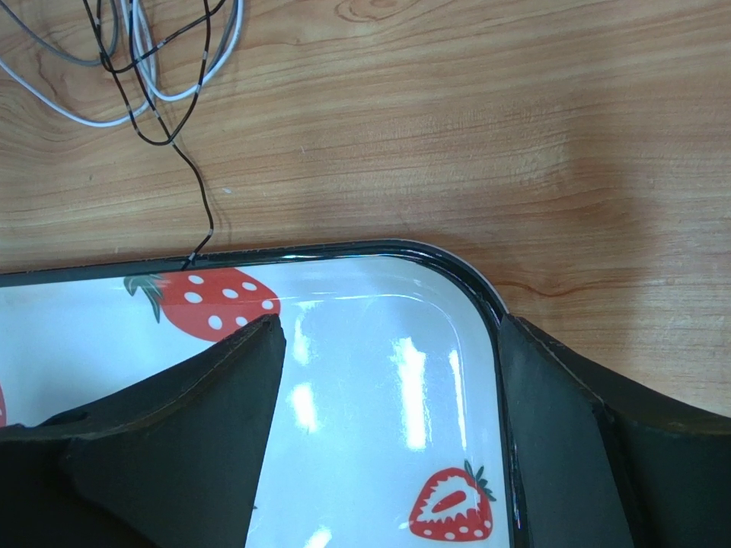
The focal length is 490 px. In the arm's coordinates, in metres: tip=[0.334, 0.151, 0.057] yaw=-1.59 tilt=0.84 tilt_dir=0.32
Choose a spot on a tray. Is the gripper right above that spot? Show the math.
Tray: at (367, 285)
Where the gripper would land: (424, 309)
Offset right in the image ≈ -0.021 m
Offset up in the image ≈ 0.009 m
Image right, in the arm's axes = (cos(yaw), sin(yaw)) = (cos(-1.59), sin(-1.59)) = (-0.019, -1.000)
Image up, in the arm's axes = (-sin(yaw), cos(yaw)) = (1.000, -0.019)
Move = offset right × image right + offset up × image up = -0.021 × (-0.019, -1.000) + 0.009 × (1.000, -0.019) = (0.009, 0.021) m
Target = tip + move = (0.334, 0.151) + (0.009, 0.021) = (0.343, 0.172) m
Distance to move = √(0.009² + 0.021²) = 0.023 m
Lined up (within 0.02 m)? 0.023 ≥ 0.02, so no
